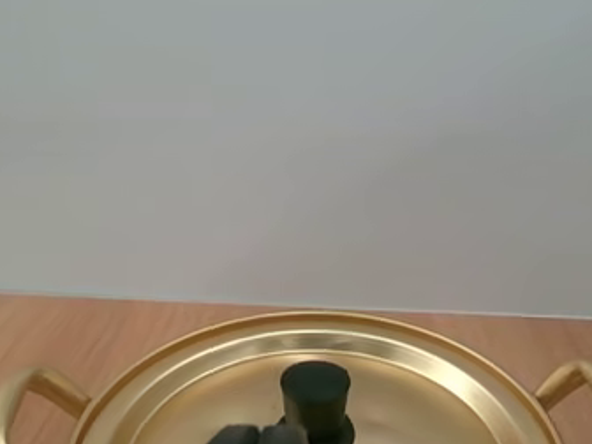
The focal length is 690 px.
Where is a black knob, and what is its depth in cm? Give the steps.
Position in the image: (316, 400)
Opposite edges: (284, 414), (345, 409)
Apparent size = sqrt((345 - 284)^2 + (414 - 409)^2) = 61 px
True size: about 2.0 cm
Distance from the camera = focal length * true size / apparent size = 690 * 2.0 / 61 = 22.6 cm
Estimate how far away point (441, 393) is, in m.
0.26
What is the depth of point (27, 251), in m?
0.43
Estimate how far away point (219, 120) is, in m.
0.39
